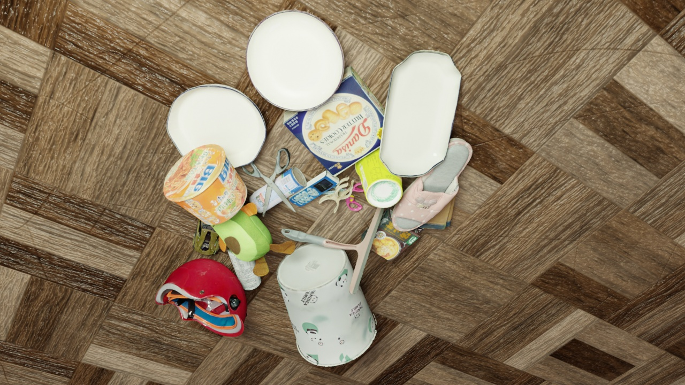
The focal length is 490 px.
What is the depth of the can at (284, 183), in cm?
115.2
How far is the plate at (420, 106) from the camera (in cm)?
102.1
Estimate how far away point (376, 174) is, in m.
1.05
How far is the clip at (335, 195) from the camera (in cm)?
117.0
